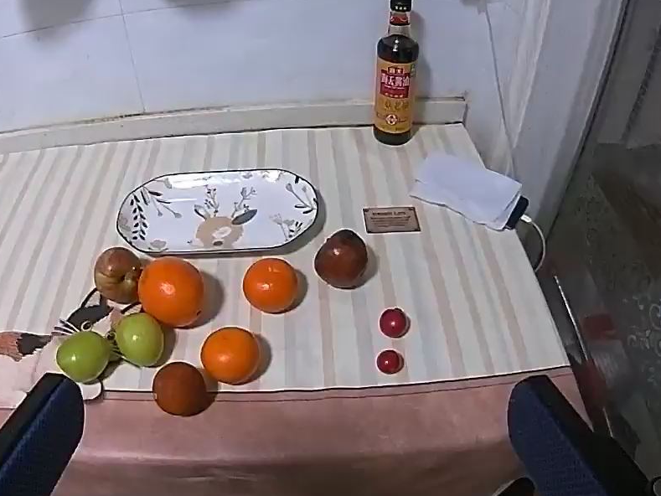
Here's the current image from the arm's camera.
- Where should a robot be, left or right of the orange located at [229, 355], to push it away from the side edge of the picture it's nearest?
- Left.
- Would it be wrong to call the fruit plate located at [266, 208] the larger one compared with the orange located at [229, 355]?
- No.
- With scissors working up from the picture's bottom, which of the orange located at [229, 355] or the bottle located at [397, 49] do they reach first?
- The orange.
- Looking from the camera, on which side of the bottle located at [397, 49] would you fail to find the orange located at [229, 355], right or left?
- Right.
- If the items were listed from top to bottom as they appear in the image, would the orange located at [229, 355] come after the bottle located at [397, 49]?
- Yes.
